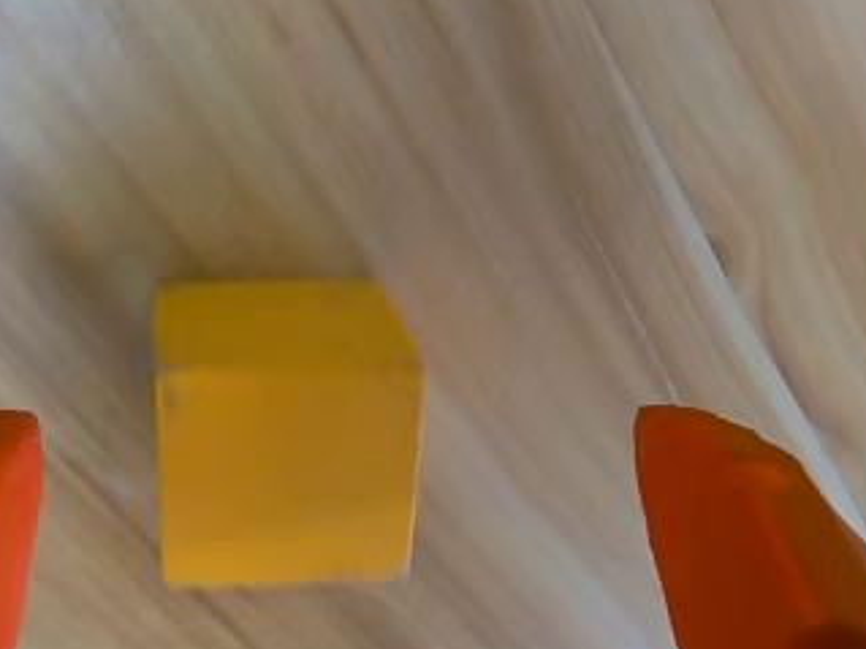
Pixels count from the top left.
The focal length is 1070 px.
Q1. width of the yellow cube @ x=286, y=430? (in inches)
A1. 1.6

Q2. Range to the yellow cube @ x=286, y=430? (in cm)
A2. 15.8

